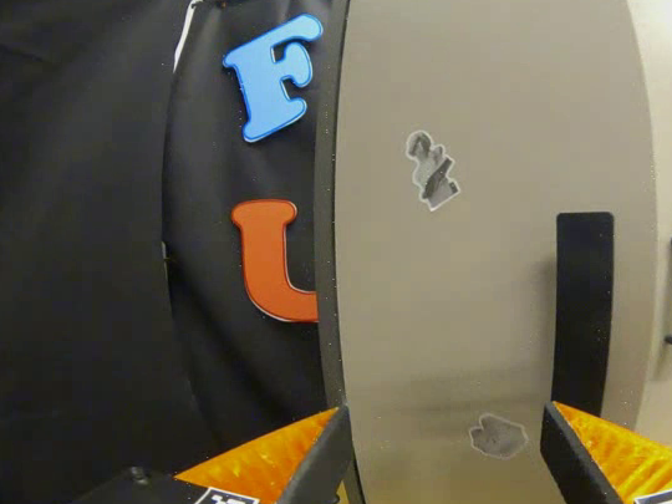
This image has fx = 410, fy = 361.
How far back from pixel (594,205) is pixel (217,439) along the optical axis? -> Pixel (217,439) sits 28.2 in further back.
What's the depth to pixel (644,260)? -> Maybe 6.8 in.
State how much farther from the camera pixel (218,39) is than pixel (345,186). -> Approximately 22.3 in.
Work out how far pixel (136,294) is from the camera's viewpoint. -> It's roughly 30.6 in from the lens.
What's the distance from my viewpoint to pixel (382,263)? -> Around 11.9 in.
Find the distance between pixel (382,263) and pixel (345,186). -> ~3.1 in
What is the distance between pixel (644,260) and pixel (217,439), measured point to point? -> Close to 41.0 in.
